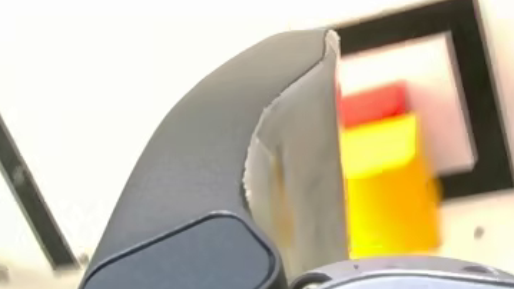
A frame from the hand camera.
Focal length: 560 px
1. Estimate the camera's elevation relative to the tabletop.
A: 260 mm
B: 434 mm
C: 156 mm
A
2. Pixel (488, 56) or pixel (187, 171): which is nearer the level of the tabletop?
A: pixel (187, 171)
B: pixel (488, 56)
B
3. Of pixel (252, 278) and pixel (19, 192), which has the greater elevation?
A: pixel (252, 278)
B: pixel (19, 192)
A
